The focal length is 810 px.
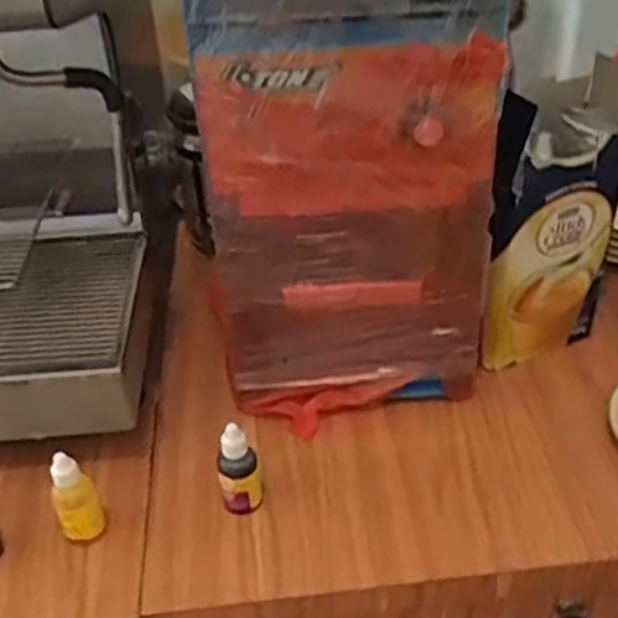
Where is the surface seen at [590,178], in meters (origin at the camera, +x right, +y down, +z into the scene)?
(0.226, -0.105, 0.649)

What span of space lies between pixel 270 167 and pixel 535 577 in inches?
13.65

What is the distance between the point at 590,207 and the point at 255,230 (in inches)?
10.95

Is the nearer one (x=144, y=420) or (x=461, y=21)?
(x=461, y=21)

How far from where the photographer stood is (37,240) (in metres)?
0.728

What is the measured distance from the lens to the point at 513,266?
2.204 feet

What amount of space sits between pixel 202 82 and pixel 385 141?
0.128 m

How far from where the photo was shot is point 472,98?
0.535 m

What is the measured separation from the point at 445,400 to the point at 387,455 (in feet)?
0.247

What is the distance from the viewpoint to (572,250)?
68.8 cm

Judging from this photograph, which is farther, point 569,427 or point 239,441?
point 569,427

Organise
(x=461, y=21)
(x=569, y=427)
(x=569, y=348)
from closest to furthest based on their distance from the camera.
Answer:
(x=461, y=21) < (x=569, y=427) < (x=569, y=348)

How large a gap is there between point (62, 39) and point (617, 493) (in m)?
0.563

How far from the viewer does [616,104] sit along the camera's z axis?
0.734 metres

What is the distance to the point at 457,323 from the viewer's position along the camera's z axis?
26.36 inches

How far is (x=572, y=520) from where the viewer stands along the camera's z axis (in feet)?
1.965

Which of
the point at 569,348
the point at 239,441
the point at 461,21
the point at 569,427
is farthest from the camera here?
the point at 569,348

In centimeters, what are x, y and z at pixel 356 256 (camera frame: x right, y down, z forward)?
(3.6, -4.0, 62.7)

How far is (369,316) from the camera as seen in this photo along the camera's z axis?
2.174ft

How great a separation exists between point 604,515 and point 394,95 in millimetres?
344

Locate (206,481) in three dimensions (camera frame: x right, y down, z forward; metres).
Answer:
(-0.083, 0.140, 0.662)

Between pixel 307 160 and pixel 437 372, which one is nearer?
pixel 307 160

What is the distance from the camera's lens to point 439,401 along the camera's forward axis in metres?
0.700
